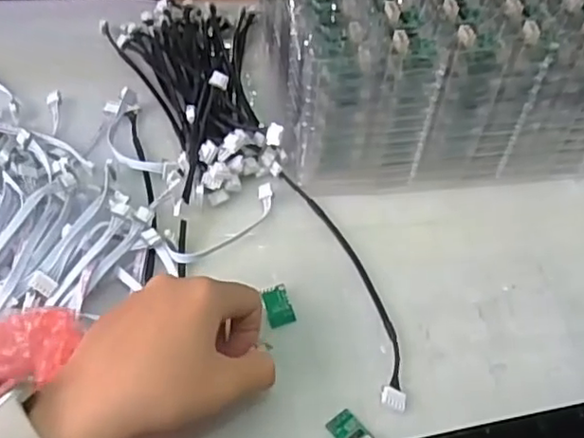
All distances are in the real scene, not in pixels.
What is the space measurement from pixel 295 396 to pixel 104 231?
0.16 meters

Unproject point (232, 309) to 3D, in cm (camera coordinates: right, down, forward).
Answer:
(-3.2, 4.9, 33.5)

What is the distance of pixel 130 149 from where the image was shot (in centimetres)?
46.9

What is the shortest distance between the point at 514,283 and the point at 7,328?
0.31 m

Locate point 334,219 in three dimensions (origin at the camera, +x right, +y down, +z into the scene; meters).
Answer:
(0.030, 0.000, 0.442)

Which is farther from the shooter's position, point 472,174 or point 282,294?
point 472,174

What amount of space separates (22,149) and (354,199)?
0.794 feet

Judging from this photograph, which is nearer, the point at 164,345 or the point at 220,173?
the point at 164,345

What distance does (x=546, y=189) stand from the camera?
48.5 cm

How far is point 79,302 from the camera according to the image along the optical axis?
36.5 centimetres

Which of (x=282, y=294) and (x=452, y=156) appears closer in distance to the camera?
(x=282, y=294)

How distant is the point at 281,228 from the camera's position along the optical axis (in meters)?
0.44

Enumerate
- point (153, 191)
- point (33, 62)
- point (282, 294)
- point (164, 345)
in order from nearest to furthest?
1. point (164, 345)
2. point (282, 294)
3. point (153, 191)
4. point (33, 62)

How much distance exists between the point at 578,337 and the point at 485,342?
61mm

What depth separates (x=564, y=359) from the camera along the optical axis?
15.25 inches

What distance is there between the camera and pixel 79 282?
0.38 meters

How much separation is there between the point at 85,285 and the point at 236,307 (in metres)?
0.10

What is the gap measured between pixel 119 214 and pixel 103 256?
30mm

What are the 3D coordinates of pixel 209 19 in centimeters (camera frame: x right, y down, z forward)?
(-7.5, -18.0, 56.3)

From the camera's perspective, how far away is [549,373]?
38.2cm

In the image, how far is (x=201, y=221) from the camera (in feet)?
1.42

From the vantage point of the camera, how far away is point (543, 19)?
1.448ft

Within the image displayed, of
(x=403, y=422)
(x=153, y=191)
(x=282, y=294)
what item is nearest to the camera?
(x=403, y=422)
